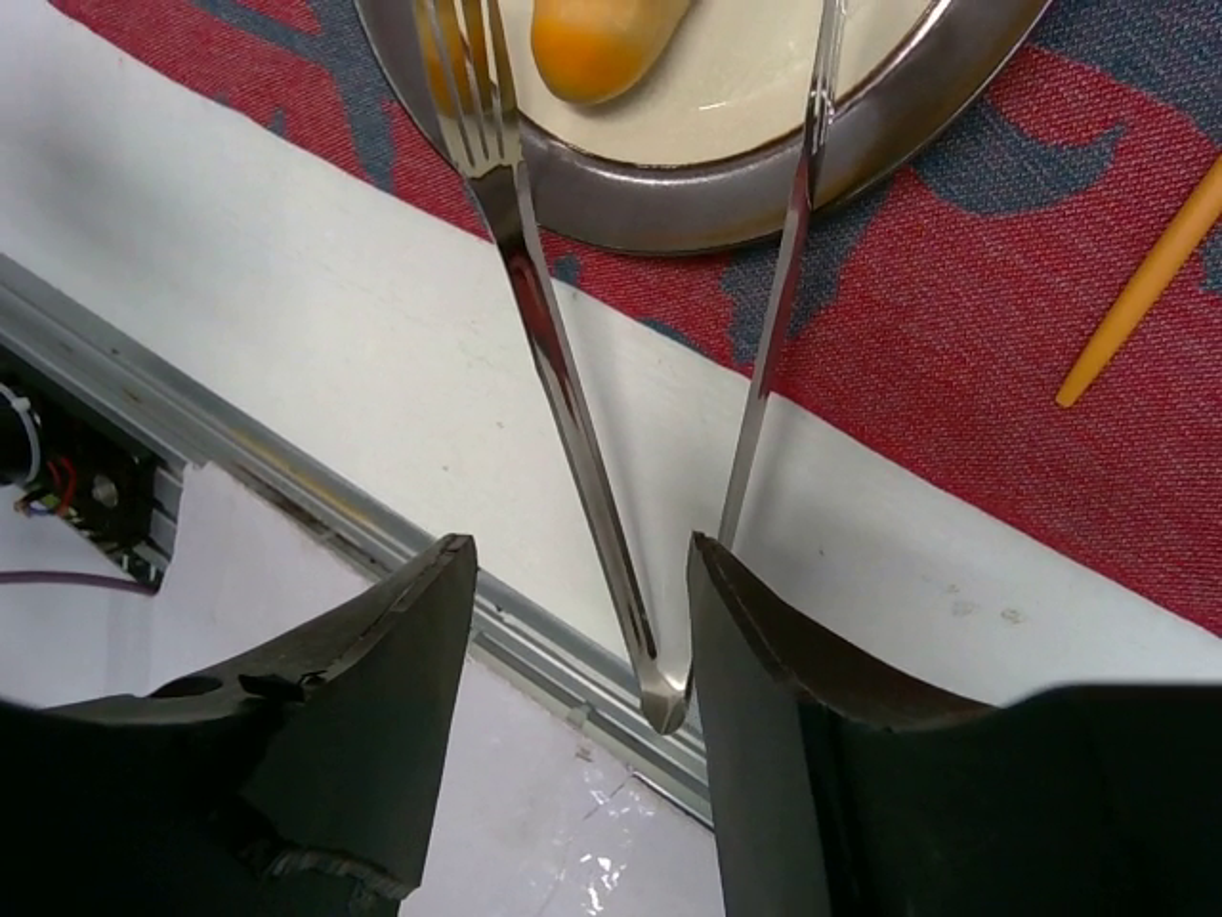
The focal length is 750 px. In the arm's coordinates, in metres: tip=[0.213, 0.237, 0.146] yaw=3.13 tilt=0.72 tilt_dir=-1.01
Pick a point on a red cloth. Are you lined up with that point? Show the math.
Red cloth: at (961, 285)
Spot straight below the gripper: (752, 420)
Offset right in the picture: about 0.061 m
Offset up in the picture: about 0.048 m
Picture right, in the arm's axes = (cos(yaw), sin(yaw)) = (cos(3.13), sin(3.13)) = (-1.000, 0.012)
Picture up, in the arm's axes = (-sin(yaw), cos(yaw)) = (-0.012, -1.000)
Move = offset right * picture right + offset up * picture up = 0.061 * (-1.000, 0.012) + 0.048 * (-0.012, -1.000) = (-0.062, -0.047) m
Goal = tip + move = (0.213, 0.237) + (-0.062, -0.047) = (0.151, 0.190) m
Distance to move = sqrt((-0.062)^2 + (-0.047)^2) = 0.078 m
Lined up (within 0.02 m)? 0.078 >= 0.02, so no
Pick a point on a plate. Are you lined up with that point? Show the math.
Plate: at (680, 167)
Spot straight below the gripper: (752, 420)
Offset right in the picture: about -0.022 m
Offset up in the picture: about 0.081 m
Picture right, in the arm's axes = (cos(yaw), sin(yaw)) = (cos(3.13), sin(3.13)) = (-1.000, 0.012)
Picture up, in the arm's axes = (-sin(yaw), cos(yaw)) = (-0.012, -1.000)
Move = offset right * picture right + offset up * picture up = -0.022 * (-1.000, 0.012) + 0.081 * (-0.012, -1.000) = (0.021, -0.081) m
Goal = tip + move = (0.213, 0.237) + (0.021, -0.081) = (0.234, 0.156) m
Distance to move = sqrt(0.021^2 + (-0.081)^2) = 0.084 m
Lined up (within 0.02 m)? 0.084 >= 0.02, so no
